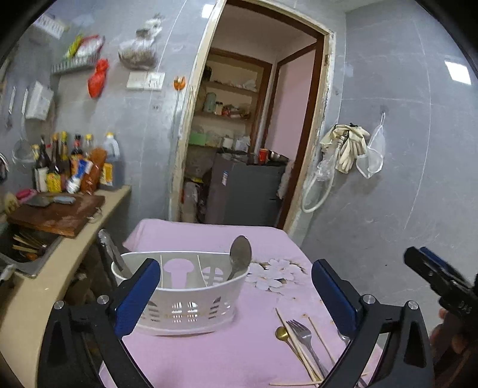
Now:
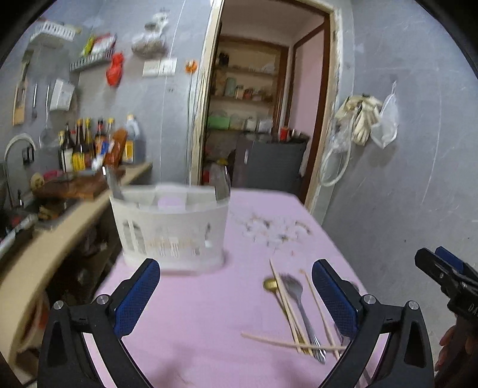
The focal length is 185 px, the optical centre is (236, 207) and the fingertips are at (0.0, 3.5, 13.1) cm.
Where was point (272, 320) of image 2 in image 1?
[290, 366]
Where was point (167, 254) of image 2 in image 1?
[184, 321]
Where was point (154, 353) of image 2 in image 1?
out of view
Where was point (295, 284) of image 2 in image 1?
[303, 330]
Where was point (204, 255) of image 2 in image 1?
[221, 316]
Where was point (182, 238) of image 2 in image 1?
[201, 308]
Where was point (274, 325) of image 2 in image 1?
[293, 371]
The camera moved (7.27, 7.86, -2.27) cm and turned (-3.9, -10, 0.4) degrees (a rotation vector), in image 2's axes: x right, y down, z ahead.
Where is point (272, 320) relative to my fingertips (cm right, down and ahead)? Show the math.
Same point in image 1: (290, 366)
Lens distortion: too large to triangulate
Depth: about 22.4 cm
Right of the camera: about 5.1 cm
Down from the camera: about 16.1 cm
From the fingertips = (right, down, depth) - fingertips = (5.1, 16.1, 22.4) - (0.0, 3.5, 13.1) = (5.1, 12.6, 9.3) cm
Between the fingers? no
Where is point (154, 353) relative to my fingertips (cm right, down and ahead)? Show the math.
Same point in image 1: out of view, so can't triangulate
Depth: about 15.1 cm
Right of the camera: about -9.7 cm
Down from the camera: about 17.4 cm
From the fingertips = (right, down, depth) - fingertips = (-9.7, 17.4, 15.1) - (0.0, 3.5, 13.1) = (-9.7, 13.9, 2.0) cm
Between the fingers? no
